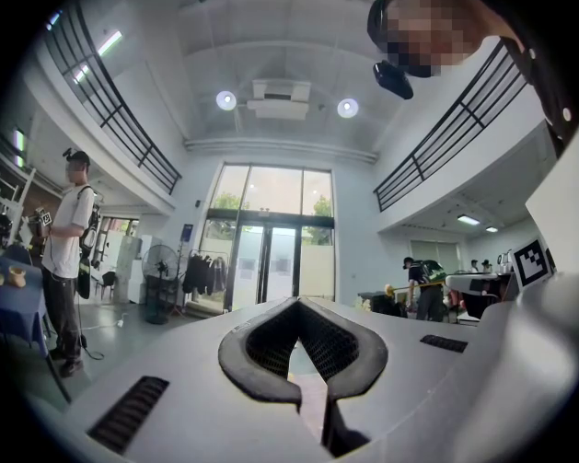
<question>In this picture, how far from the camera is point 186,297?</question>
<answer>About 255cm</answer>
<question>How far into the scene is point 269,179, counting from the camera?</question>
<answer>About 386cm</answer>
<question>Based on this photo, what's the distance between point 176,222 and point 186,315?</question>
<answer>About 223cm</answer>
<question>What is the Euclidean distance between point 269,179 and point 406,169?</question>
<answer>About 352cm</answer>
<question>Less than 200cm between the lens and point 379,288?</question>
<answer>No</answer>
<question>What distance separates point 317,269 from point 379,288?</question>
<answer>About 163cm</answer>
<question>depth from camera for point 176,222</question>
<answer>About 301cm</answer>
